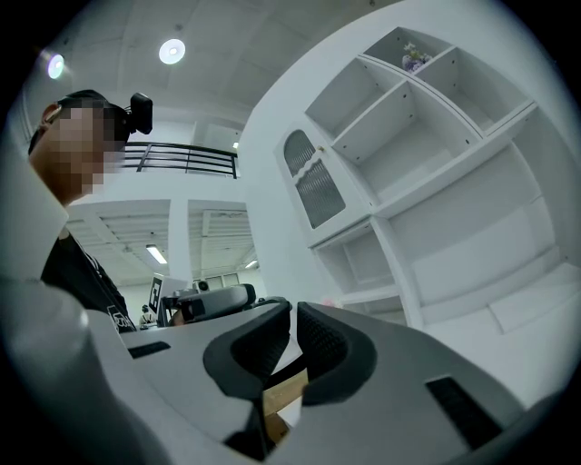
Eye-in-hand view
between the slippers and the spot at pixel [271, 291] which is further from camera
I'd need a view that shows the slippers, and this one doesn't.

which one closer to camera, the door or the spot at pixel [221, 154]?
The door

